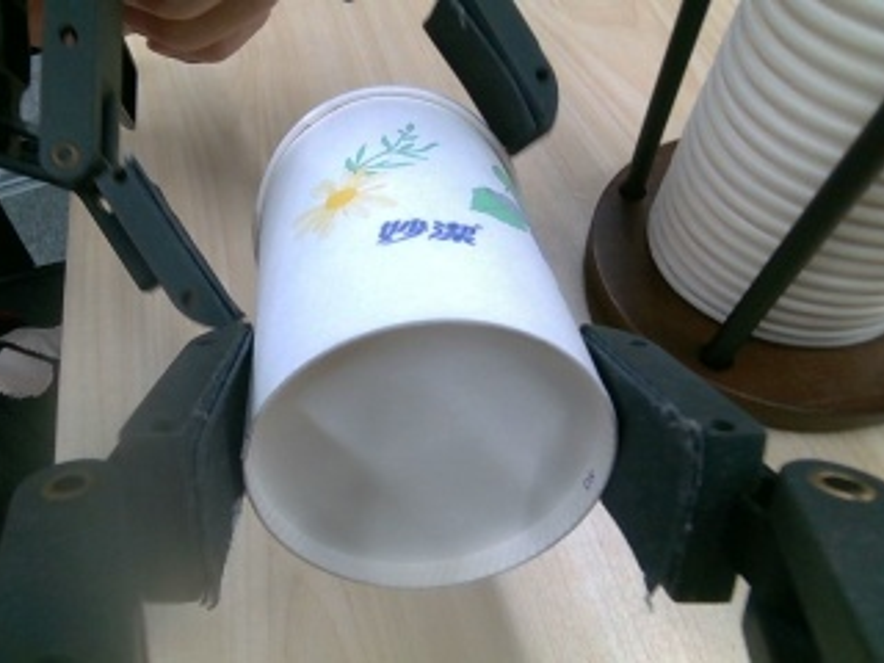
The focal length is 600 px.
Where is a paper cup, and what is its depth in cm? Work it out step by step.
Location: (432, 437)
Edge pixels: (258, 337), (578, 337)
Size in pixels = 578 − 258 = 320 px
Real size ≈ 3.9 cm
Depth = focal length × real size / size in pixels = 600 × 3.9 / 320 = 7.3 cm
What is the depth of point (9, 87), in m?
0.119
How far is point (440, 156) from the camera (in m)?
0.093
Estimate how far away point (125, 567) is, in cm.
5.5
